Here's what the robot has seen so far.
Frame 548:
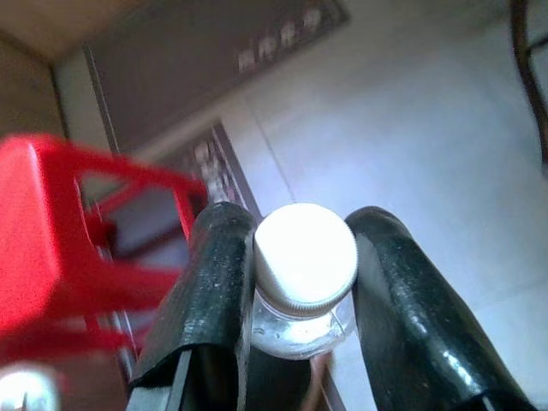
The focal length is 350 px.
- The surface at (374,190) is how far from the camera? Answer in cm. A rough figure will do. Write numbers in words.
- Seventy-nine centimetres.
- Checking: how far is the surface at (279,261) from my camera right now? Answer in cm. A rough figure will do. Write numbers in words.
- Eight centimetres.
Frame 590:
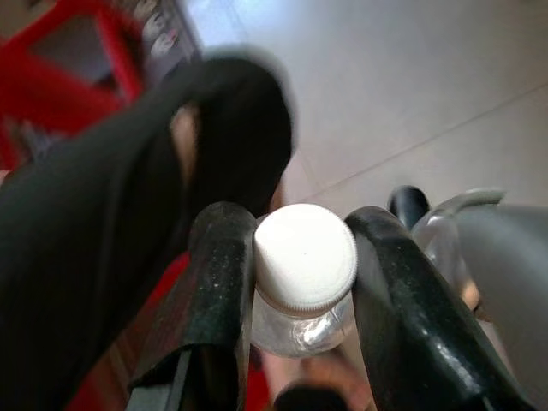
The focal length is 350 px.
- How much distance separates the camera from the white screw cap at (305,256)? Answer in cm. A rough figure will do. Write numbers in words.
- Eight centimetres.
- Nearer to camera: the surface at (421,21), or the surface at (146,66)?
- The surface at (421,21).
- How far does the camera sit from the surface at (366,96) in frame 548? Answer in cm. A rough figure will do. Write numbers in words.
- Eighty-four centimetres.
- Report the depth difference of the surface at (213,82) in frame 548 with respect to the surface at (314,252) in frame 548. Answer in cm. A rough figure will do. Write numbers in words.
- Eighty-nine centimetres.
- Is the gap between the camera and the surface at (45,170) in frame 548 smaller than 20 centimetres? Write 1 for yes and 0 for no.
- 0
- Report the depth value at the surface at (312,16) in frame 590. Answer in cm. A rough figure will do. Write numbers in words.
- Sixty-nine centimetres.
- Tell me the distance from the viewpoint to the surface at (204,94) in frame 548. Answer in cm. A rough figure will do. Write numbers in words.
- Ninety-eight centimetres.
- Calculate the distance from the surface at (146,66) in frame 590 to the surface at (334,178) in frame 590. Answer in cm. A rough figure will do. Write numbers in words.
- Fifty-two centimetres.
